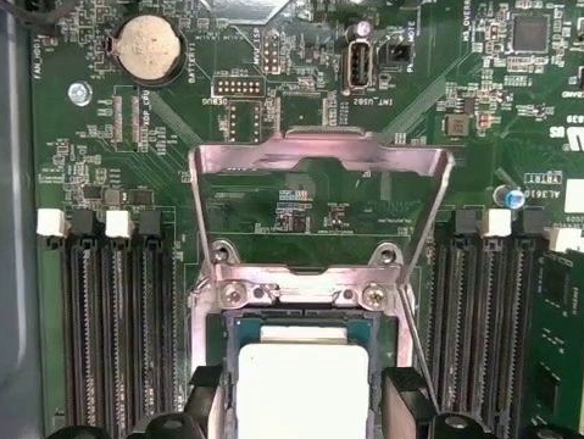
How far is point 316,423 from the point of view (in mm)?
167

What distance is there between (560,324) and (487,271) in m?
0.027

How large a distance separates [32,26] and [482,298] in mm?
175

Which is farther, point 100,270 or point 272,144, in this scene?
point 100,270

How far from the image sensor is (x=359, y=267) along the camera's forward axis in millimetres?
160

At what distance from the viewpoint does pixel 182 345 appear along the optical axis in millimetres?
168

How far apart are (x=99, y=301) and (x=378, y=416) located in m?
0.106

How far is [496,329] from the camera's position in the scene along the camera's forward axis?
0.168 m

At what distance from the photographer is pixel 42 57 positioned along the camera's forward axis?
153 millimetres

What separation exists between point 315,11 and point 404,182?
6.4 centimetres

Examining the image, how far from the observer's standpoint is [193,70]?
15.5 cm

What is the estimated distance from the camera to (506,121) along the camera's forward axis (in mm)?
161

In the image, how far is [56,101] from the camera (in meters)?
0.155

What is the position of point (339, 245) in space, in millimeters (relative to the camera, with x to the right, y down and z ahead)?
(16, 9, 166)

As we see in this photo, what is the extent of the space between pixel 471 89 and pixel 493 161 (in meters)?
0.025

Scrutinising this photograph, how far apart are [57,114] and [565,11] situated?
0.171 m

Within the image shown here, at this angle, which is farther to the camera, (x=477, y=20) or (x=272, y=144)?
(x=477, y=20)

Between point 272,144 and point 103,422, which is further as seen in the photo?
point 103,422

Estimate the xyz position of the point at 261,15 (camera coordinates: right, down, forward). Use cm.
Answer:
(-1.0, -6.6, 15.4)

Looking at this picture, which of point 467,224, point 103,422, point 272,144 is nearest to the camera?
point 272,144

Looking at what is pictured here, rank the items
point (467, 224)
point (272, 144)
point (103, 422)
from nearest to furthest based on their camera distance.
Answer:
point (272, 144), point (467, 224), point (103, 422)

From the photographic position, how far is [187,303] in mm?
165

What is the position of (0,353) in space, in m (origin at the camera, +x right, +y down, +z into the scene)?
(-0.090, 0.041, 0.148)
